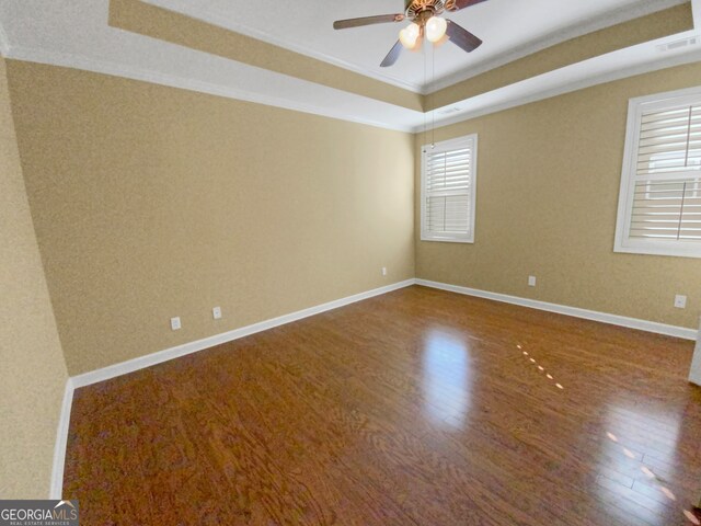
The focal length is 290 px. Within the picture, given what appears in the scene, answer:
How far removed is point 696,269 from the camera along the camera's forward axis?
2701 millimetres

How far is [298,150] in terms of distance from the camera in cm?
346

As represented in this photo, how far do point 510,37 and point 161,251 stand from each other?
380 centimetres

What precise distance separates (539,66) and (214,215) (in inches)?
140

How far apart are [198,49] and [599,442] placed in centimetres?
368

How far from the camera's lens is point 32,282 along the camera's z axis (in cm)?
180

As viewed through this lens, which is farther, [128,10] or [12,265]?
[128,10]

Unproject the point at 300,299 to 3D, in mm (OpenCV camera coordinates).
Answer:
(-630, 464, 3713)

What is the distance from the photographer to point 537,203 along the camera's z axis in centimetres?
363

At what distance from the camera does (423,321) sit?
11.5 feet

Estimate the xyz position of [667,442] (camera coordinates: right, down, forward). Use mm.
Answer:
(1754, 991, 1625)

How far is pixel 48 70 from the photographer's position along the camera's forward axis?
6.79ft

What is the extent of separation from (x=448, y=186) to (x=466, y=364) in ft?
9.61

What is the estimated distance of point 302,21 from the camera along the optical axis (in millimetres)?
2348

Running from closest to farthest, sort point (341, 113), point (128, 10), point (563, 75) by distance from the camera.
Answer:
point (128, 10) < point (563, 75) < point (341, 113)

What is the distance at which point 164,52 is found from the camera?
2178 mm

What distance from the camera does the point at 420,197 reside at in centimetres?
495

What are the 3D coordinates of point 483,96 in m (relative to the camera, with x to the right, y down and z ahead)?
(1.58, -1.97, 3.49)

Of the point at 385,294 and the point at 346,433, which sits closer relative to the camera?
the point at 346,433

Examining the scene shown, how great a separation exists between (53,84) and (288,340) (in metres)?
2.75

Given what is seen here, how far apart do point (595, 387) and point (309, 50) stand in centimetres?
368

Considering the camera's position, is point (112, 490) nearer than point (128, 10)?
Yes

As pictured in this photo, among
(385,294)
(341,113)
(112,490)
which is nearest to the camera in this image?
(112,490)
